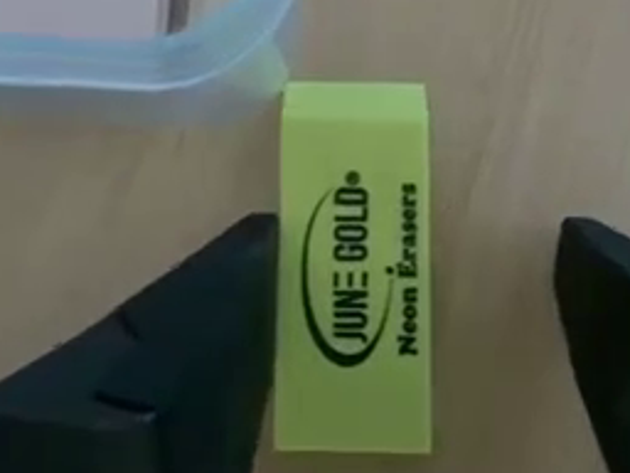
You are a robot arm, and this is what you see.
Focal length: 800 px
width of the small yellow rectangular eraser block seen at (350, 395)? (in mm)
19 mm
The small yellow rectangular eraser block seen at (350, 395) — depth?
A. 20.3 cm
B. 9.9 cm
B. 9.9 cm
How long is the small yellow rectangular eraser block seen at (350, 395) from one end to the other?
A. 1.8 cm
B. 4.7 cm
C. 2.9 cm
B. 4.7 cm
